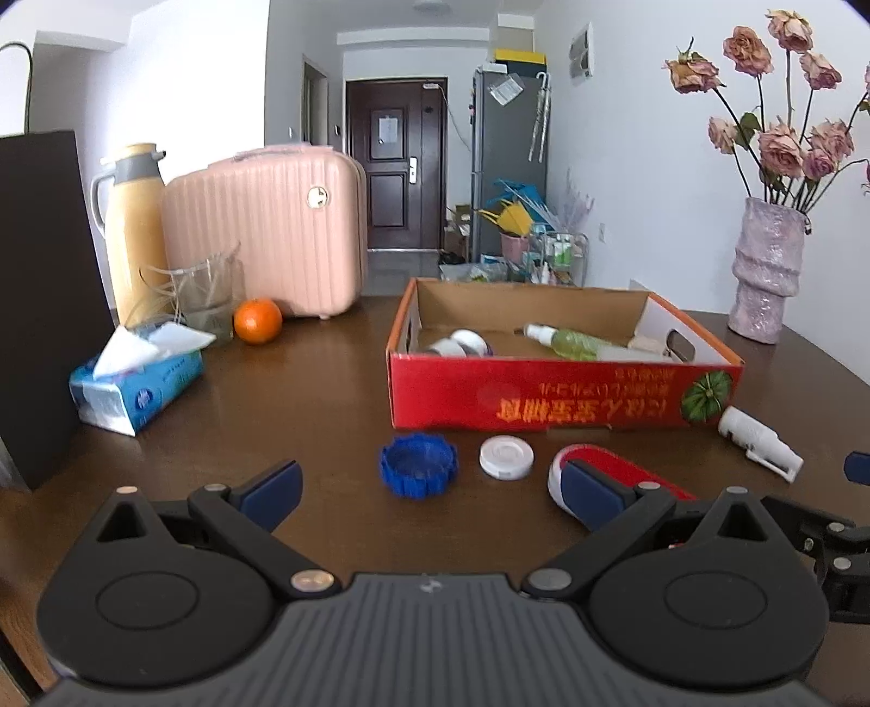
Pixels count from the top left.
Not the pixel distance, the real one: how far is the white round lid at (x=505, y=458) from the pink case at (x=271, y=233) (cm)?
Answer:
42.3 cm
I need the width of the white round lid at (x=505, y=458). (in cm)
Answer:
4.2 cm
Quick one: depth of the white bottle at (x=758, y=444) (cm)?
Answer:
27.8 cm
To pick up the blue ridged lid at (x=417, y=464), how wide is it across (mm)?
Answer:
55 mm
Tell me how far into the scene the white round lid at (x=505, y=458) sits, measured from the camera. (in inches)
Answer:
11.7 in
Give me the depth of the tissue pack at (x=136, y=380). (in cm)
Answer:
31.2 cm
